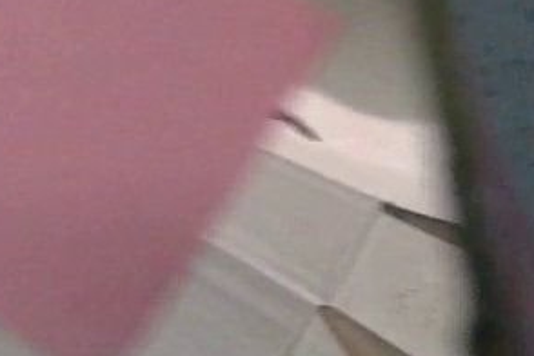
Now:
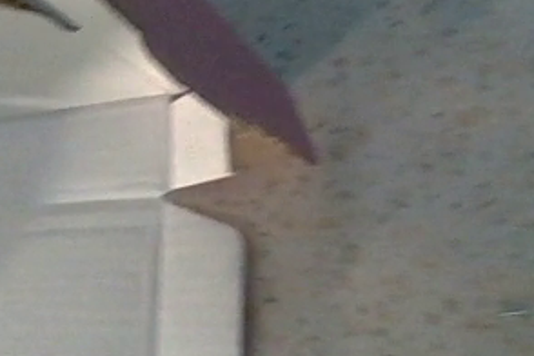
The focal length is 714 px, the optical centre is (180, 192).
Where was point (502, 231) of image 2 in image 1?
out of view
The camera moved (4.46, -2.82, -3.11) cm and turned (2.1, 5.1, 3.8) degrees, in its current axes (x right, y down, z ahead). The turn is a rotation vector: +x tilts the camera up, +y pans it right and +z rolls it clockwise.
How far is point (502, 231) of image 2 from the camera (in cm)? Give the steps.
Match in image 1: out of view, so can't triangulate
Depth by eye ≈ 15.5 cm
